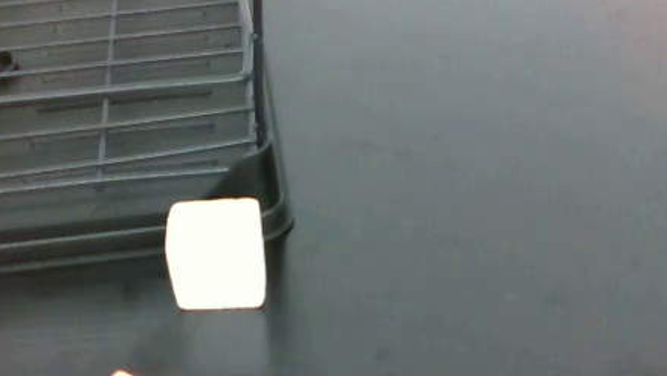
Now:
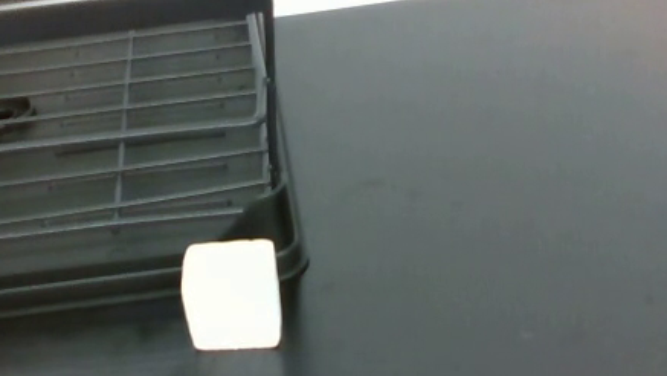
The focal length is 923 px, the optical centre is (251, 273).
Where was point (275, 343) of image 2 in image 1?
[259, 303]
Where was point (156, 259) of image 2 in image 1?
[140, 217]
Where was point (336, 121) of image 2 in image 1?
[324, 80]
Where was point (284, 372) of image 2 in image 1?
[268, 331]
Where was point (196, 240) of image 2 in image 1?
[180, 199]
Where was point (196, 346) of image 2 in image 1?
[179, 305]
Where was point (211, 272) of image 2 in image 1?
[196, 231]
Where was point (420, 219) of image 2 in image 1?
[407, 179]
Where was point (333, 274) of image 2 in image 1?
[319, 234]
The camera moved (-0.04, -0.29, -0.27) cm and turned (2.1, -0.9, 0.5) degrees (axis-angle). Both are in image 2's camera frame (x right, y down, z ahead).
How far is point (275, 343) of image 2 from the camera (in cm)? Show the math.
Match in image 1: (259, 303)
Lens distortion: small
Without the rotation = (259, 303) rotated by (-2.1, 0.9, -0.5) degrees = (274, 337)
Parallax in y = 337 - 343 = -6 px, too small to triangulate
Depth ≈ 37.1 cm
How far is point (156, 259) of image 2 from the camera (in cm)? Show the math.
Match in image 1: (140, 217)
Lens distortion: small
Without the rotation = (140, 217) rotated by (-2.1, 0.9, -0.5) degrees = (155, 252)
Parallax in y = 252 - 259 = -7 px, too small to triangulate
Depth ≈ 39.6 cm
